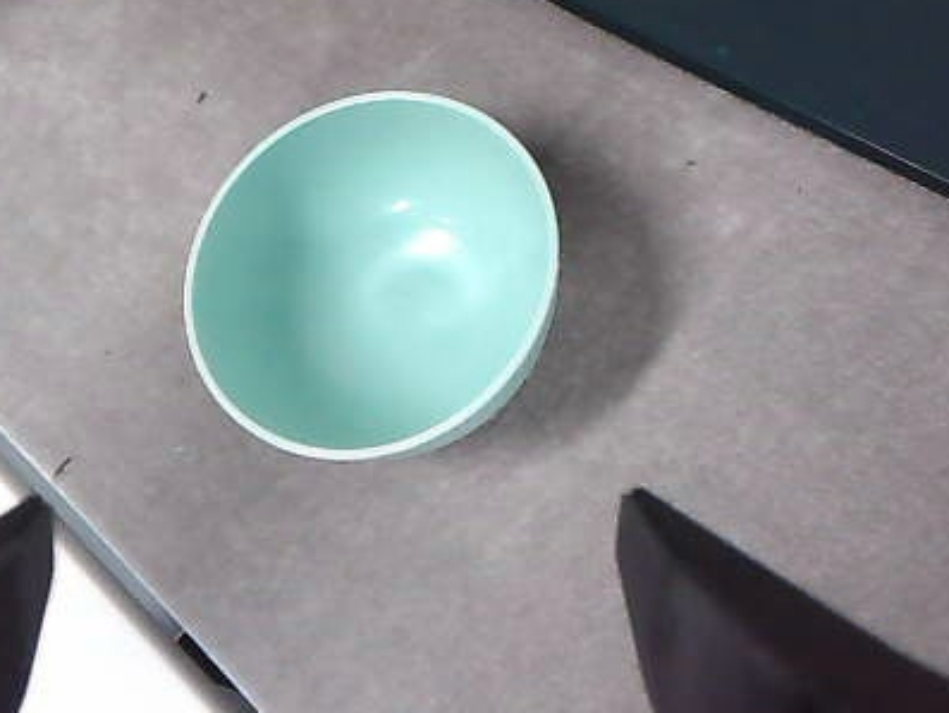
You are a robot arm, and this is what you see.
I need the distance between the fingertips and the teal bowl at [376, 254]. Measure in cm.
approx. 25.5cm

